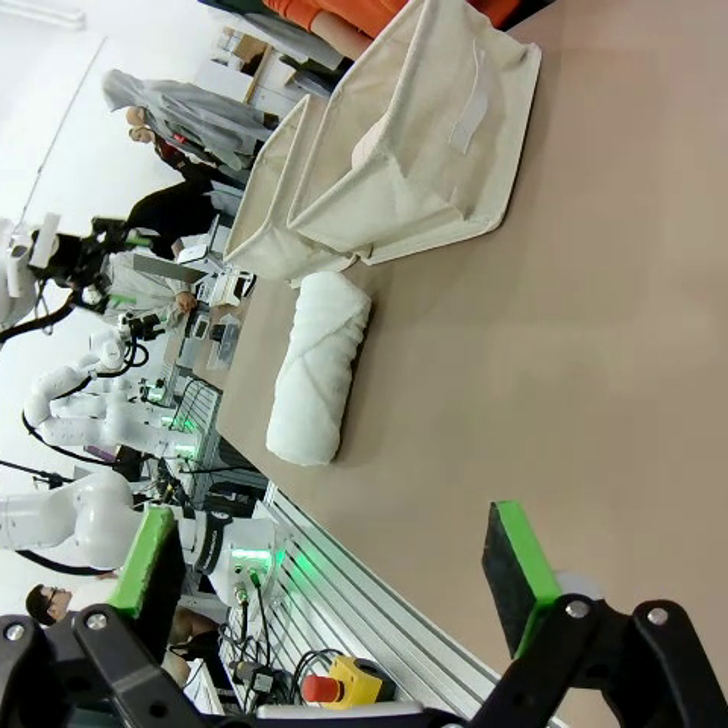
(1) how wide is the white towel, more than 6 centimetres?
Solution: Yep.
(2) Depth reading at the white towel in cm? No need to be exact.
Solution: 59 centimetres or so.
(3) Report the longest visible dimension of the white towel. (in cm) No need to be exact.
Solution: Probably 22 centimetres.
